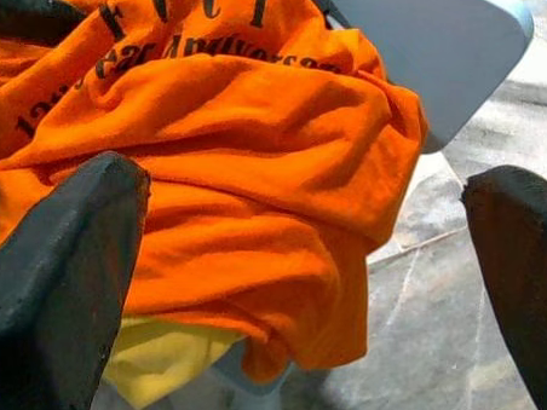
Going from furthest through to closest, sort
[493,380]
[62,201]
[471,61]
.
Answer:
[493,380] → [471,61] → [62,201]

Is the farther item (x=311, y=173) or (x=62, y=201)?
(x=311, y=173)

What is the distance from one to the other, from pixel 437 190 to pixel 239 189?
885mm

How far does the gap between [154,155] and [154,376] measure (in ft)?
0.396

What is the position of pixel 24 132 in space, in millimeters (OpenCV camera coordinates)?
(-142, -41, 279)

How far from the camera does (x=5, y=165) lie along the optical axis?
260 millimetres

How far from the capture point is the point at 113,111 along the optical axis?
257mm

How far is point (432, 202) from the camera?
105.6 centimetres

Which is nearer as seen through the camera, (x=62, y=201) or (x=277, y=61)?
(x=62, y=201)

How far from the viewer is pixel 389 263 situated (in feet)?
3.225

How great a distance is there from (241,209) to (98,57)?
0.375ft

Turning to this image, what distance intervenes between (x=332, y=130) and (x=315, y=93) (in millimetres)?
24

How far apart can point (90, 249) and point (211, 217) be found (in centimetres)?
19.0

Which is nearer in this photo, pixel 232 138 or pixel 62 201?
pixel 62 201

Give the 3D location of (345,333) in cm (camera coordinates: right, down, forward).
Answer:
(5.9, 10.4, 41.4)

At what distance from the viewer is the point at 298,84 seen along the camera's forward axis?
0.904 feet

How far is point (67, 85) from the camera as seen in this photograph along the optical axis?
27.1 centimetres

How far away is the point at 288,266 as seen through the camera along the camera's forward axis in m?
0.276

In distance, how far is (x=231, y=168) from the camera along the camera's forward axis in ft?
0.879

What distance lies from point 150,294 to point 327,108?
0.141 meters

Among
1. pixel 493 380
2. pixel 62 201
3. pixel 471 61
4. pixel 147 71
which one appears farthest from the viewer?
pixel 493 380

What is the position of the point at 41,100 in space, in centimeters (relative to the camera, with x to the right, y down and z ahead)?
(-12.9, -5.8, 27.2)

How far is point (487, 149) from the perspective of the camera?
1.146m
